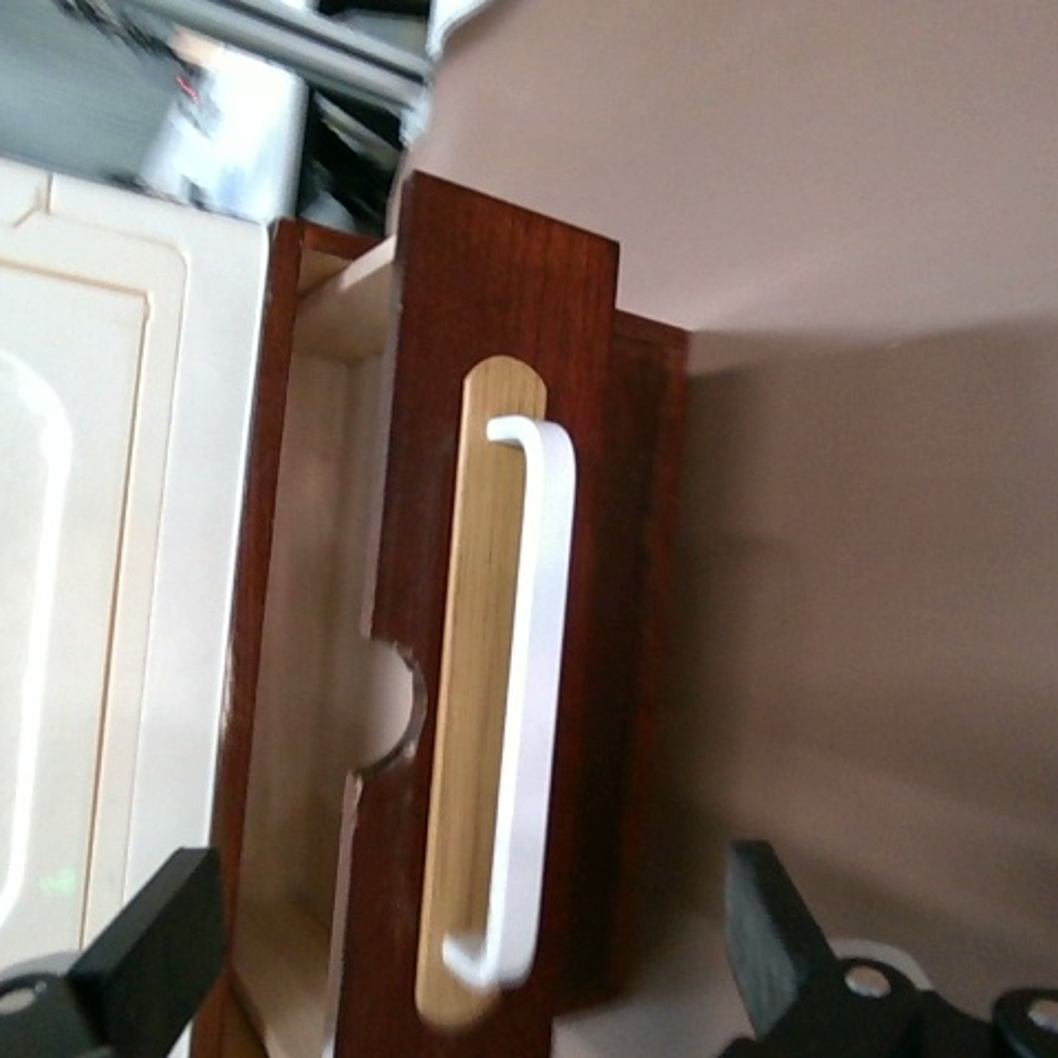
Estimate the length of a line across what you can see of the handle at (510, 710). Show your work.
Real size ≈ 16.3 cm
Edges: (487, 991), (534, 422)
Size in pixels = sqrt((534 - 487)^2 + (991 - 422)^2) = 571 px
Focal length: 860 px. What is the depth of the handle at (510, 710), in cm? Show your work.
Depth = focal length * real size / size in pixels = 860 * 16.3 / 571 = 24.5 cm
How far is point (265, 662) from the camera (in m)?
0.337
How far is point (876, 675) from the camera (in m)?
0.313
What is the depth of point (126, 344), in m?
0.302
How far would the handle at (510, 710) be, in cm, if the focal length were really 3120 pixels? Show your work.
Depth = focal length * real size / size in pixels = 3120 * 16.3 / 571 = 89.1 cm
